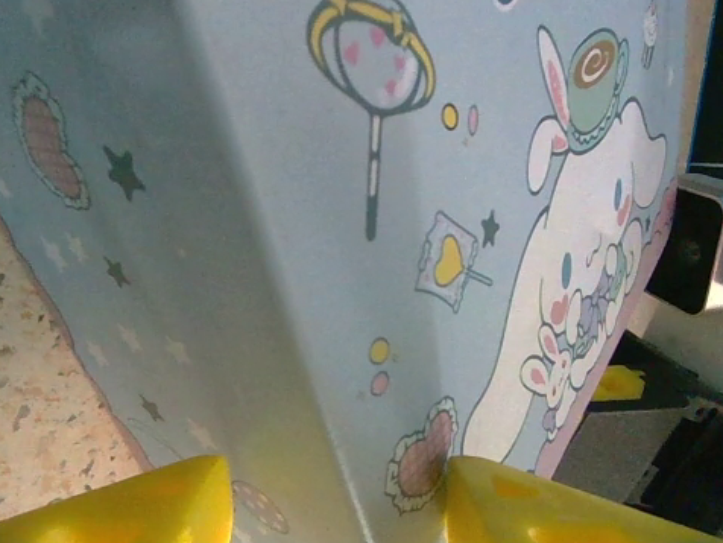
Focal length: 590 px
Prompt: From the camera, how far is the tin @ (298, 165)?
Response: 54 millimetres.

Prompt: Tell me how far it is between the tin @ (298, 165) and the surface at (277, 361).
Response: 22 millimetres.

Prompt: What distance is the surface at (514, 495) from the camera at?
Response: 78 millimetres.

